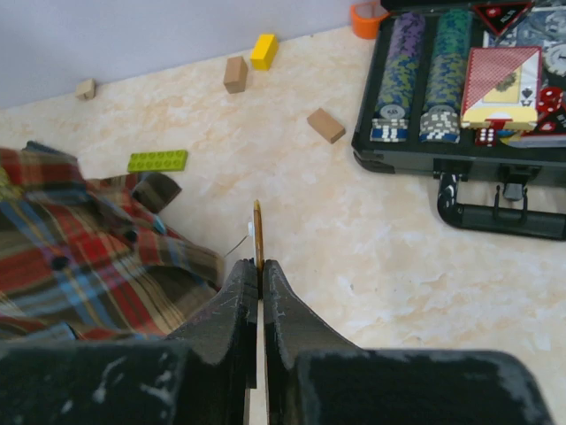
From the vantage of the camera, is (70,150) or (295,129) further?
(70,150)

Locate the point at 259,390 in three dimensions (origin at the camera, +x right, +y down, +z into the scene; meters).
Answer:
(-0.025, 0.187, 0.399)

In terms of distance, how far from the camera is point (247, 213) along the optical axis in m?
0.494

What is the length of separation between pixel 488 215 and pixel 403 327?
0.460 ft

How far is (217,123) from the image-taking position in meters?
0.573

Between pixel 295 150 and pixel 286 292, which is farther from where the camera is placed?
pixel 295 150

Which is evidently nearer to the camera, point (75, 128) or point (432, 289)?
point (432, 289)

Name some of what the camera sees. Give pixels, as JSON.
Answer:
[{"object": "brooch", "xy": [257, 232]}]

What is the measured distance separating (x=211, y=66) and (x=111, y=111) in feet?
0.637

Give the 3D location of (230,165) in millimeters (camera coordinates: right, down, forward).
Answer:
(-74, -66, 534)

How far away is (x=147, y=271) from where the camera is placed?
0.355 metres

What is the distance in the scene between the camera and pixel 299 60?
0.581m

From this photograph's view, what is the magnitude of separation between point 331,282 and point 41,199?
0.298 m

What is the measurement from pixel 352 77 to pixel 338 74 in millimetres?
22

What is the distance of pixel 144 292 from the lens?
34.5cm

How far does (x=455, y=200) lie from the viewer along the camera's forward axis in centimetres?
39.7

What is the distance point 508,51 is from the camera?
401 millimetres

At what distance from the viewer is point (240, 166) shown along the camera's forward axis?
1.731ft
